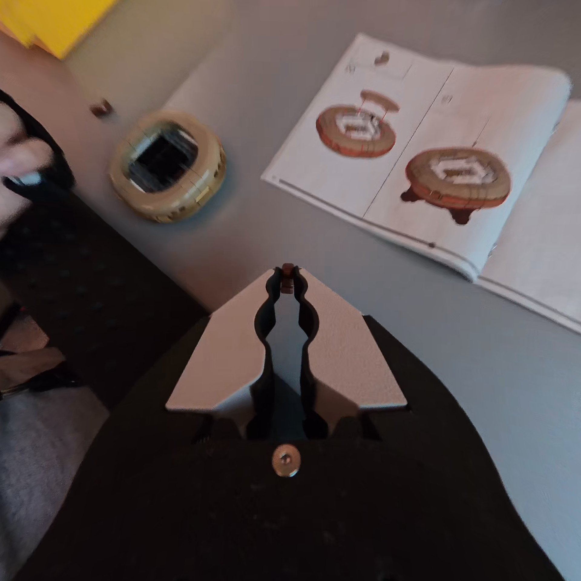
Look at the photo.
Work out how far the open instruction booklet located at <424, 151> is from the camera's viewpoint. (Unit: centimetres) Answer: 20.3 cm
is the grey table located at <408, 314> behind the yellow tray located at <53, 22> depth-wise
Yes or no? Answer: No
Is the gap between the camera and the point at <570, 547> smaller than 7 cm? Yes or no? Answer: No
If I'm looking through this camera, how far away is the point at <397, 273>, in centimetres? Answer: 18.8 cm
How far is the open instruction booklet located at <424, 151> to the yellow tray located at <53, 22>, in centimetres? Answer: 41.8 cm
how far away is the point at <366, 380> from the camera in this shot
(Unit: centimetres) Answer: 7.1 cm
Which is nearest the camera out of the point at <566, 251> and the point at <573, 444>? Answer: The point at <573, 444>
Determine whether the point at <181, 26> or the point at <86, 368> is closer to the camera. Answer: The point at <86, 368>
